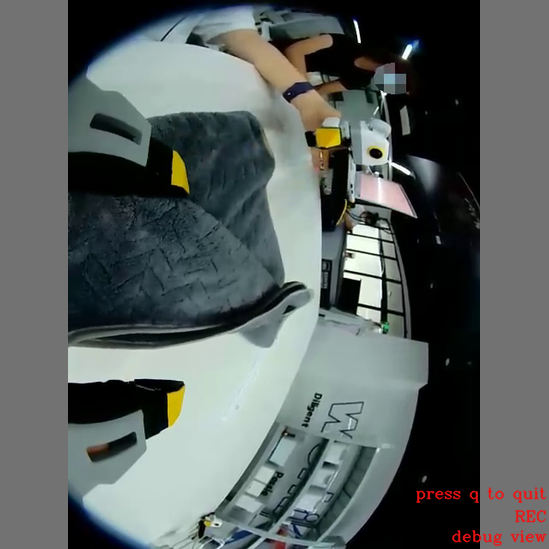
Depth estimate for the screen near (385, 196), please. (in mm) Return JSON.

{"result_mm": 507}

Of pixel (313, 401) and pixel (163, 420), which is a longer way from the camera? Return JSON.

{"result": "pixel (313, 401)"}

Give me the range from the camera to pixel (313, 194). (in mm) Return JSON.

{"result_mm": 533}

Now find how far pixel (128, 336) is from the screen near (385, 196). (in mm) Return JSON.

{"result_mm": 772}

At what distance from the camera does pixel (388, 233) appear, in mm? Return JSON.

{"result_mm": 5093}

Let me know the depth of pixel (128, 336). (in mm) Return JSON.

{"result_mm": 98}

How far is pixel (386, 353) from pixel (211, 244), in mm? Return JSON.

{"result_mm": 2866}

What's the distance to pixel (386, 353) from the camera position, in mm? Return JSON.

{"result_mm": 2087}

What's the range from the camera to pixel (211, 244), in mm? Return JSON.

{"result_mm": 135}

